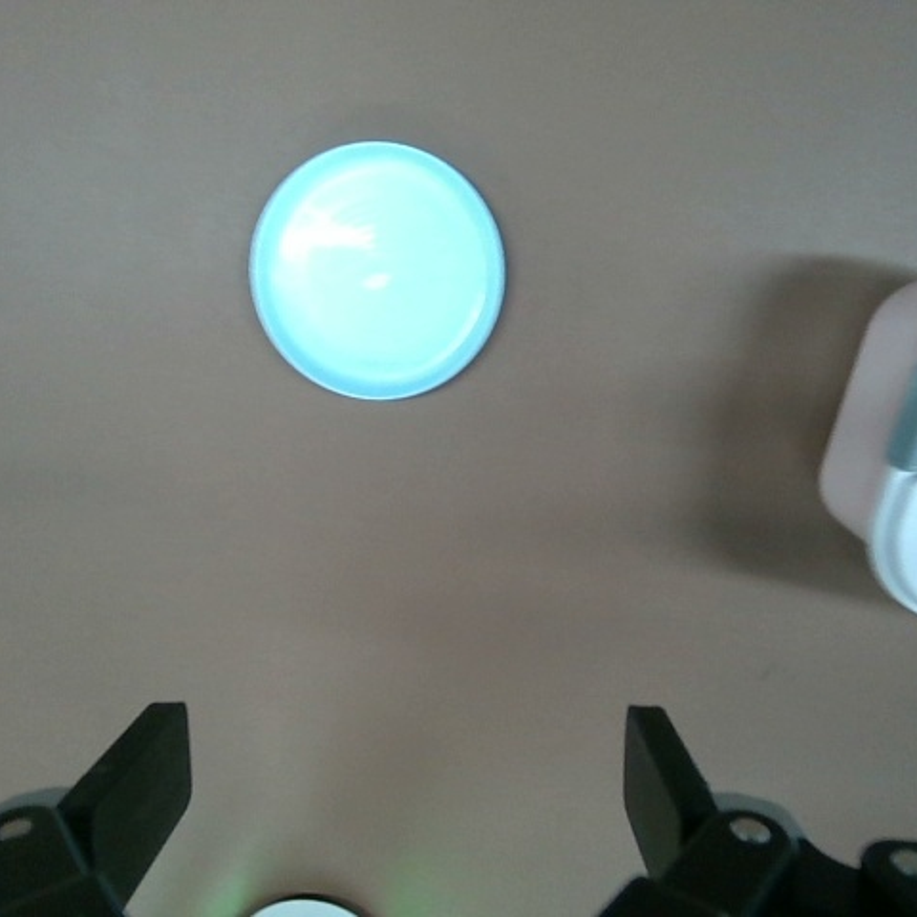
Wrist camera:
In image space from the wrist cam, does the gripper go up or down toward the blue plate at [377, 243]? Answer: up
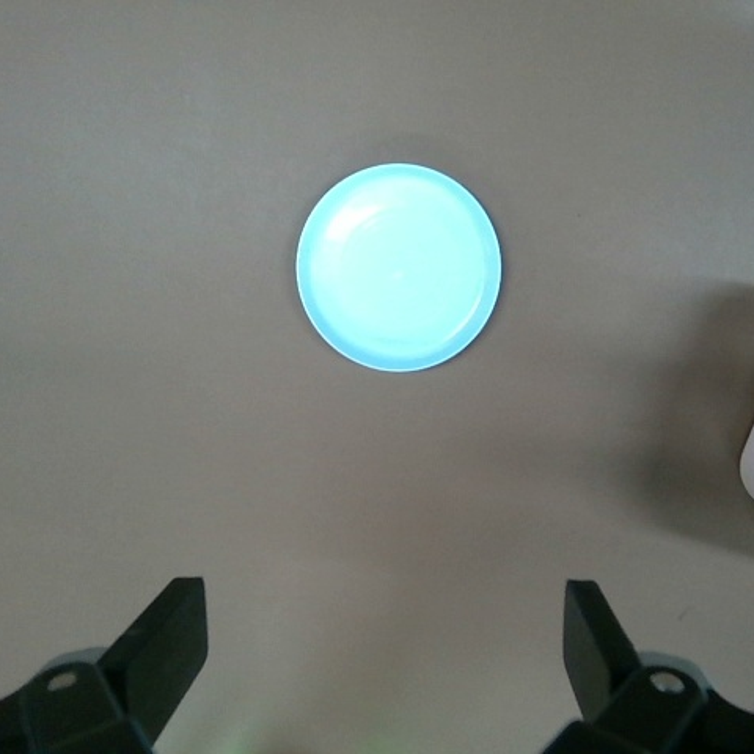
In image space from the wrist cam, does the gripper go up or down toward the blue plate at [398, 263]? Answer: up
